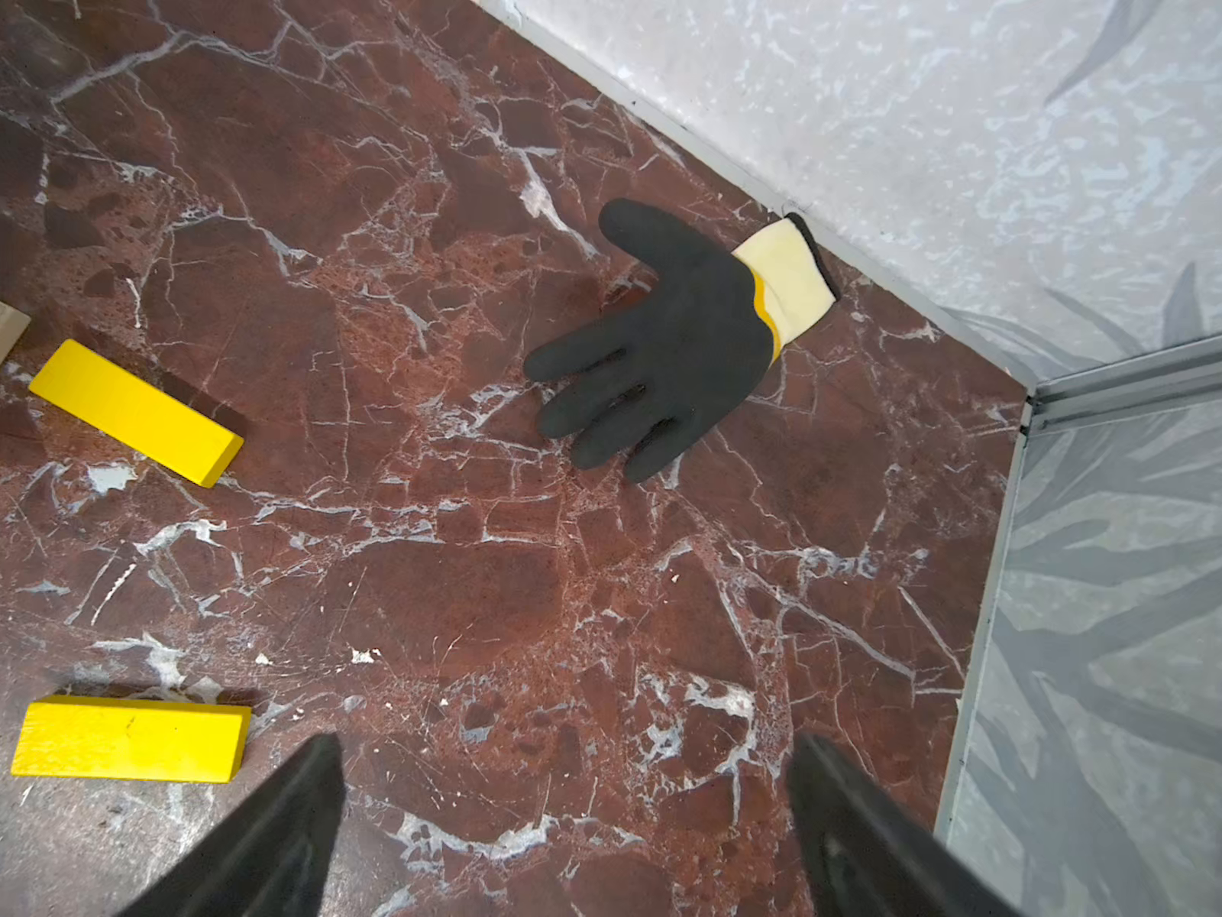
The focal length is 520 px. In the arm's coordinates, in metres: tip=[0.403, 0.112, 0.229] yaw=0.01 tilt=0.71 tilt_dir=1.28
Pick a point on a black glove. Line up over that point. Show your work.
Black glove: at (671, 341)
Where the gripper would land: (471, 629)
Gap right in the picture ~ 0.118 m
Gap up in the picture ~ 0.171 m
Picture right, in the arm's axes = (cos(yaw), sin(yaw)) = (cos(0.01), sin(0.01)) = (1.000, 0.010)
Picture up, in the arm's axes = (-sin(yaw), cos(yaw)) = (-0.010, 1.000)
Move = gap right * picture right + gap up * picture up = 0.118 * (1.000, 0.010) + 0.171 * (-0.010, 1.000) = (0.116, 0.172) m
Goal = tip + move = (0.403, 0.112) + (0.116, 0.172) = (0.519, 0.284) m
Distance to move = sqrt(0.116**2 + 0.172**2) = 0.207 m
Lined up to begin with (within 0.02 m)? 0.207 >= 0.02, so no
